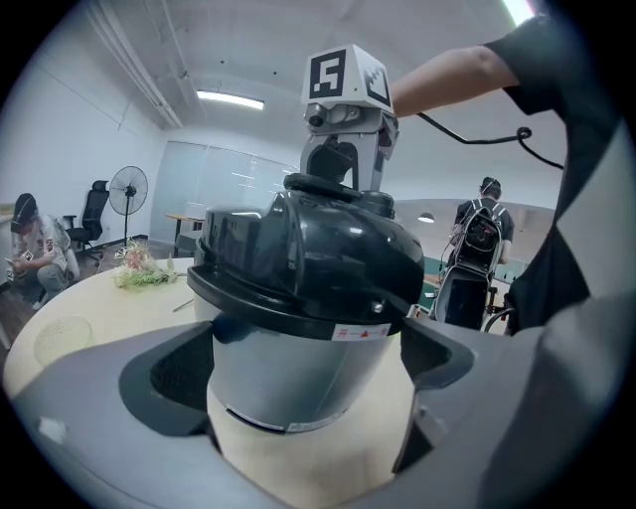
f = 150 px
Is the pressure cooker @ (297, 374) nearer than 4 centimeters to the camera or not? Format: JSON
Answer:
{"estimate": false}
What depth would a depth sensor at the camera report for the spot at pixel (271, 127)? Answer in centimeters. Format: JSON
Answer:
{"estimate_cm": 318.8}
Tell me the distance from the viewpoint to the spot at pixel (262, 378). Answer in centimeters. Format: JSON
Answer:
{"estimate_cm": 7.7}
